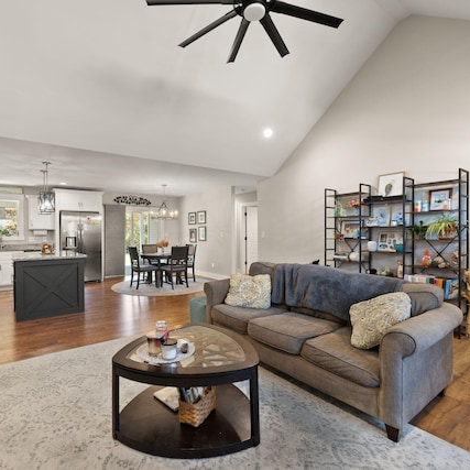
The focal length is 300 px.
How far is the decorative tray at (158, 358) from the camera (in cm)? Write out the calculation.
Edges: (135, 355), (194, 352)
Real size: about 36.1 cm
Apparent size = sqrt((194 - 135)^2 + (355 - 352)^2) = 59 px
Distance from the camera = focal length * real size / apparent size = 300 * 36.1 / 59 = 183.6 cm
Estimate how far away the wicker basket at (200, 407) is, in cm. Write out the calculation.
Edges: (202, 388), (202, 423)
Real size: about 21.1 cm
Apparent size = 423 - 388 = 35 px
Distance from the camera = focal length * real size / apparent size = 300 * 21.1 / 35 = 180.9 cm
